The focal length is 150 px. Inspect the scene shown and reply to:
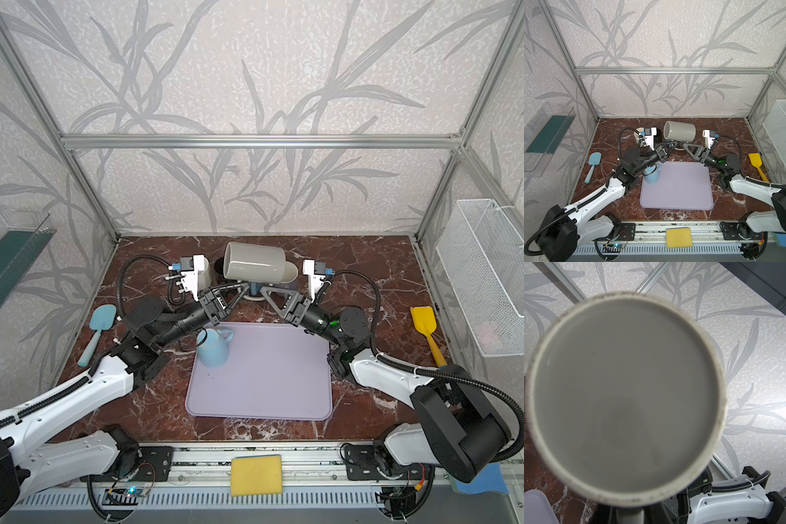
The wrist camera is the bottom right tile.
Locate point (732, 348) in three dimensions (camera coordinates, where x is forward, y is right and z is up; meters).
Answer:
(0.712, 0.332, 0.183)

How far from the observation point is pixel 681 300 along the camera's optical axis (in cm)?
74.5

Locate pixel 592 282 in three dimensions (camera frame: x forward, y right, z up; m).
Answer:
(0.528, -0.240, 0.395)

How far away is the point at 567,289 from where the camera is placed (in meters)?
0.47

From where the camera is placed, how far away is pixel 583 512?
394 millimetres

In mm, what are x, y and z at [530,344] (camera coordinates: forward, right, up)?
(507, -490, 178)

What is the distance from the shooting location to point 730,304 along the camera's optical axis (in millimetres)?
719

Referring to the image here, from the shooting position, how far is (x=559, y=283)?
0.44 meters

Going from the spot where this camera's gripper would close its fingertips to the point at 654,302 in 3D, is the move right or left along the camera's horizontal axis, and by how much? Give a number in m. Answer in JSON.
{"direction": "right", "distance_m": 0.016}

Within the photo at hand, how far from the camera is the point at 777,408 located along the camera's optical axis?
686 millimetres

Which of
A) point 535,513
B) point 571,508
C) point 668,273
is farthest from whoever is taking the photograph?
point 668,273

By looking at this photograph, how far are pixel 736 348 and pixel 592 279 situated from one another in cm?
65.1

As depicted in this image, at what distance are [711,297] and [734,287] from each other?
0.09 meters

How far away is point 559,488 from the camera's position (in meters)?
0.37

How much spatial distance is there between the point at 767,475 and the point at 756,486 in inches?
1.59

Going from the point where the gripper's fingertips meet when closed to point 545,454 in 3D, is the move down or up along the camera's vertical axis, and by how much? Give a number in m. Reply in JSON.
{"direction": "up", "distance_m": 0.031}

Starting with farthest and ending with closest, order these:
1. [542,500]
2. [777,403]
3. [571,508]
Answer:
[777,403] → [571,508] → [542,500]

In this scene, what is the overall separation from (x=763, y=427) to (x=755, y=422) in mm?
35

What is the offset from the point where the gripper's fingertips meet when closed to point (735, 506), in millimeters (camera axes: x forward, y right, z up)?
(226, 170, -157)

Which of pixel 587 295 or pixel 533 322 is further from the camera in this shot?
pixel 587 295

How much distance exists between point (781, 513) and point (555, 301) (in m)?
0.80

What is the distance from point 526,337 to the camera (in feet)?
1.55

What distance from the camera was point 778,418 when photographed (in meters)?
0.68

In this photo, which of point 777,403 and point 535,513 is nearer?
point 535,513

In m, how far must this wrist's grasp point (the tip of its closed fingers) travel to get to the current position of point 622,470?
0.04

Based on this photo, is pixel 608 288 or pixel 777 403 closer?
pixel 608 288

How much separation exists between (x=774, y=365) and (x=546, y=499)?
90.0 centimetres
